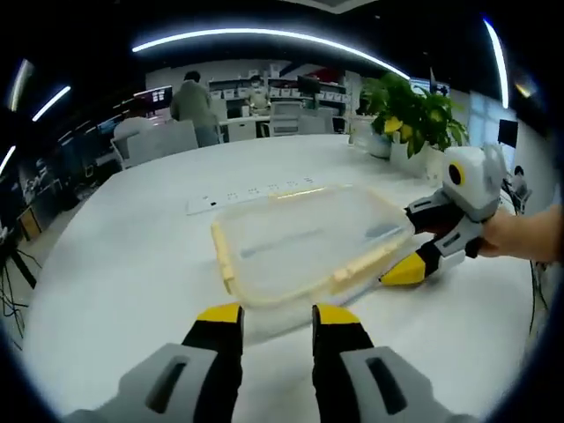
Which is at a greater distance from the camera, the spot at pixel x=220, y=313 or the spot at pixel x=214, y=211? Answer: spot at pixel x=214, y=211
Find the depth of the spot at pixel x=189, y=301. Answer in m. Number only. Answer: 0.164
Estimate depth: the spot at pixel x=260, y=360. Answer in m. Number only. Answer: 0.119
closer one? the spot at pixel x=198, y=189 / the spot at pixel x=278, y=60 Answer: spot at pixel x=198, y=189
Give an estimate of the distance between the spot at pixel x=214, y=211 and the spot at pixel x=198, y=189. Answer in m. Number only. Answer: 0.115
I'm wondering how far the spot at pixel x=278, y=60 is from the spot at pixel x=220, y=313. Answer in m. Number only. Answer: 6.544
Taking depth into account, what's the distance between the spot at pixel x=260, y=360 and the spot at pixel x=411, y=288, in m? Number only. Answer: 0.179
